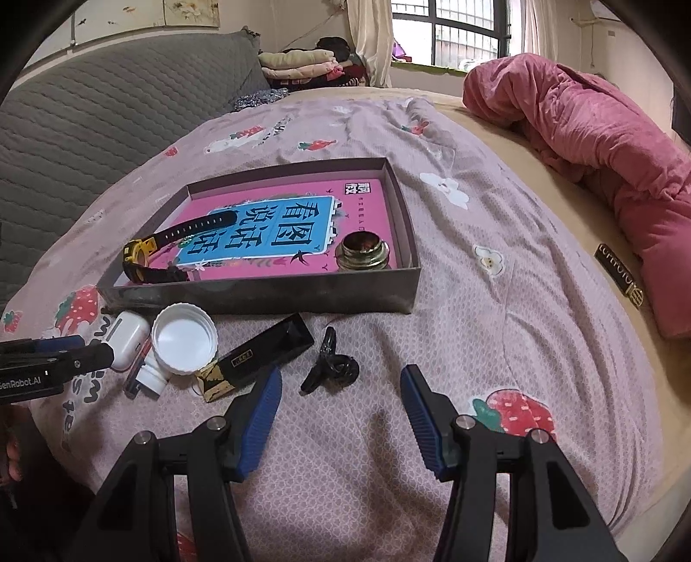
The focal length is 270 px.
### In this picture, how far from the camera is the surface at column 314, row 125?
53.2 centimeters

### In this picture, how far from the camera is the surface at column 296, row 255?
22.5 centimeters

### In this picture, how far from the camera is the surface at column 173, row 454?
6.1 centimeters

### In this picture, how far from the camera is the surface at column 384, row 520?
10.0 centimeters

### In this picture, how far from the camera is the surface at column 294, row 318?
17.0 centimeters

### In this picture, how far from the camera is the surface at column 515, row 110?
50.5 centimeters

